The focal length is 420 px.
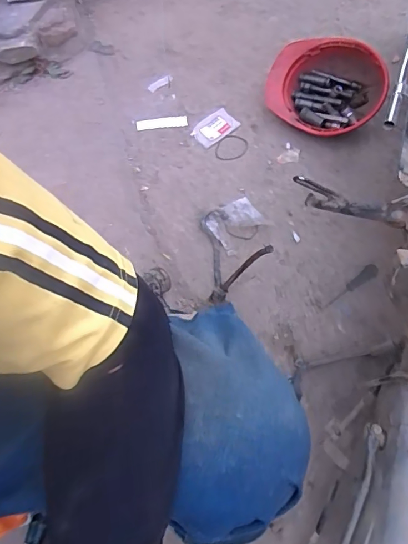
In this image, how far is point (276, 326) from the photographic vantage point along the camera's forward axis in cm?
86.7

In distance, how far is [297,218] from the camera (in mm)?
954

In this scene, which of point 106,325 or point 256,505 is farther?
point 256,505

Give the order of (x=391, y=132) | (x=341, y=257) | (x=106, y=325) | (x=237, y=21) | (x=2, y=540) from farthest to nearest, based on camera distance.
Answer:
(x=237, y=21)
(x=391, y=132)
(x=341, y=257)
(x=2, y=540)
(x=106, y=325)

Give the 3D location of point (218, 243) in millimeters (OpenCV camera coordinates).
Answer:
(32, -66, 912)

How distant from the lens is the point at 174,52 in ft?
3.72

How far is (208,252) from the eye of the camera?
90.7 cm

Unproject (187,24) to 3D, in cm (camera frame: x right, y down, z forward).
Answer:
(-4.8, -73.4, 115.9)

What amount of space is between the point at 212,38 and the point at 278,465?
115.5 cm

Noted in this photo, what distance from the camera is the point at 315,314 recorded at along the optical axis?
86.8 cm

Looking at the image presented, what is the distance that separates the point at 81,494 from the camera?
0.27m

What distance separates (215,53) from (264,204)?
49.3 centimetres

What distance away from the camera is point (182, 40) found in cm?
114.0

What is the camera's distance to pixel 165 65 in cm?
110.6

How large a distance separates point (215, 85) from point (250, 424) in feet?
3.19

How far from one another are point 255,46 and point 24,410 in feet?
3.62

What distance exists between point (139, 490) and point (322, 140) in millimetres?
929

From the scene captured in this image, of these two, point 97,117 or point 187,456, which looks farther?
point 97,117

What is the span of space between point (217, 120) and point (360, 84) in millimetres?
358

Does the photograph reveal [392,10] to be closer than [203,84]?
No

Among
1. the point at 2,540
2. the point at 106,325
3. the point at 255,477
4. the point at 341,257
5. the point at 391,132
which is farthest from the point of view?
the point at 391,132

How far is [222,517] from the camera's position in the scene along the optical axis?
31.8 centimetres

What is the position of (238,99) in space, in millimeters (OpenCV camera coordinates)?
(90, -460, 1060)
